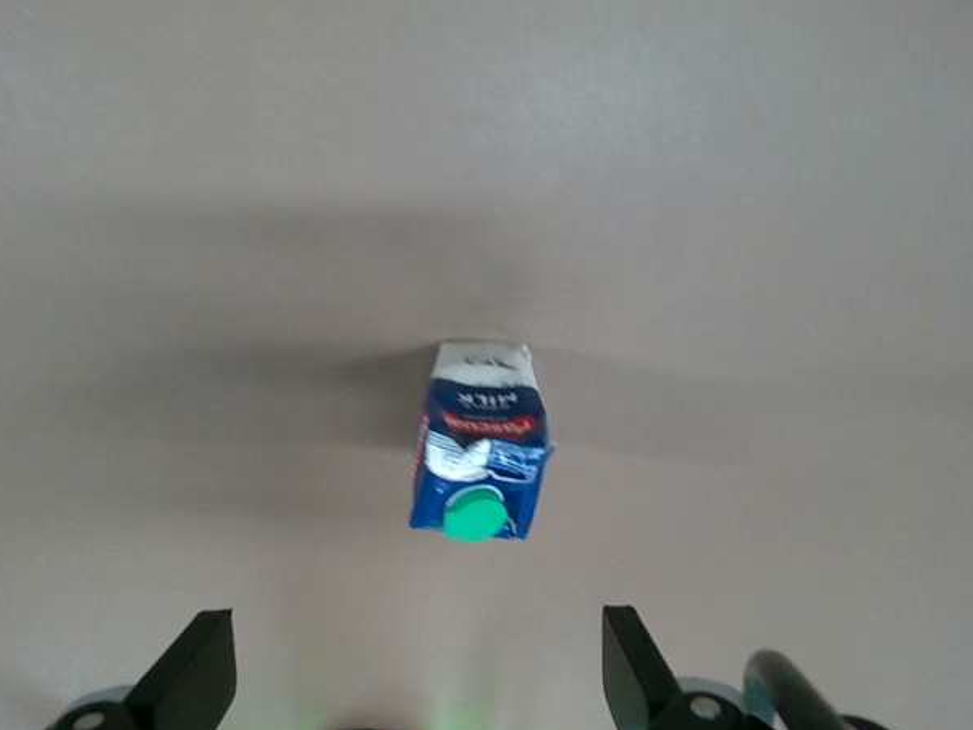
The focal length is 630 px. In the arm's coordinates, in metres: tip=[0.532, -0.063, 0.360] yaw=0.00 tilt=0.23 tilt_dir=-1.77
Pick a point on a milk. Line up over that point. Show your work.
Milk: pixel (484, 438)
Going straight down, the gripper lands at: (461, 316)
Gap right in the picture: about 0.018 m
Gap up in the picture: about -0.024 m
Picture right, in the arm's axes = (cos(yaw), sin(yaw)) = (cos(0.00), sin(0.00)) = (1.000, 0.000)
Picture up, in the arm's axes = (-sin(yaw), cos(yaw)) = (0.000, 1.000)
Move = gap right * picture right + gap up * picture up = 0.018 * (1.000, 0.000) + (-0.024) * (0.000, 1.000) = (0.018, -0.024) m
Goal = tip + move = (0.532, -0.063) + (0.018, -0.024) = (0.550, -0.087) m
Distance to move = sqrt(0.018^2 + (-0.024)^2) = 0.030 m
Lined up before the move (within 0.02 m)? 0.030 >= 0.02, so no
